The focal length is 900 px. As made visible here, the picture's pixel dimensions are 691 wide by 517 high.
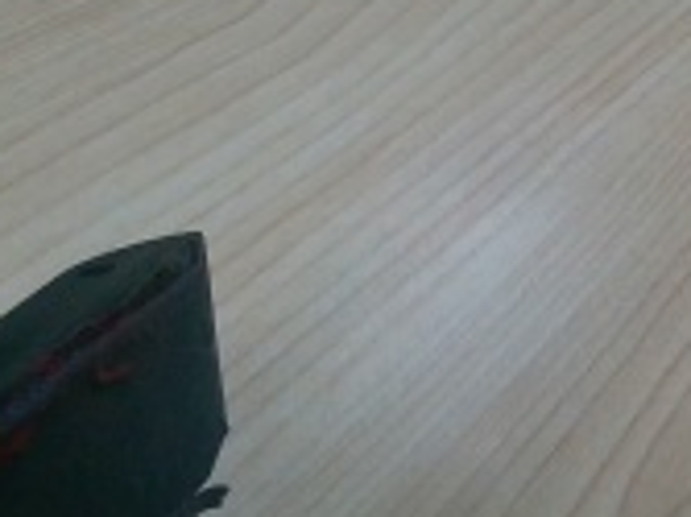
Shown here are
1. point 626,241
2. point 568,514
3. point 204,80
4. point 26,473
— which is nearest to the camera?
point 26,473

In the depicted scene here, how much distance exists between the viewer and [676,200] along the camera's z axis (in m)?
0.161

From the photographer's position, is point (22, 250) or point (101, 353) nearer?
point (101, 353)

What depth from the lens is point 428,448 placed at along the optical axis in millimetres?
136

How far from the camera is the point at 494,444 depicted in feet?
0.442

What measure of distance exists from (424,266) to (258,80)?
0.057 meters

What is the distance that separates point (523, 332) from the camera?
0.481 ft

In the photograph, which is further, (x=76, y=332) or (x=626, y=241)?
(x=626, y=241)

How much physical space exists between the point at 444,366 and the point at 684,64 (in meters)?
0.092

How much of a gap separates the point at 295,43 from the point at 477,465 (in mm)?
102

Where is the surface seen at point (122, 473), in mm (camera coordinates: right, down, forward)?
(-17, 17, 77)

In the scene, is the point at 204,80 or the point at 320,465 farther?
the point at 204,80

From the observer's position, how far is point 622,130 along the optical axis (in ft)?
0.569

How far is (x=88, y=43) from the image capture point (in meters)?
0.198

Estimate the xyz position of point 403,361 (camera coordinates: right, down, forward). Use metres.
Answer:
(0.010, 0.016, 0.145)

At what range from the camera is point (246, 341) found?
150 millimetres

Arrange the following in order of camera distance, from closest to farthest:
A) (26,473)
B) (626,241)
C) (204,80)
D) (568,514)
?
1. (26,473)
2. (568,514)
3. (626,241)
4. (204,80)

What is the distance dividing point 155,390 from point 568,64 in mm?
133

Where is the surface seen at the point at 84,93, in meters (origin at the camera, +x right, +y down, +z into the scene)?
(-0.048, -0.032, 0.188)

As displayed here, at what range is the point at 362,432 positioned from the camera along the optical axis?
138 mm

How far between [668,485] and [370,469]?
1.74 inches

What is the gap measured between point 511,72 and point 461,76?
0.034 feet

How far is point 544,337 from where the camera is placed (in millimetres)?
145
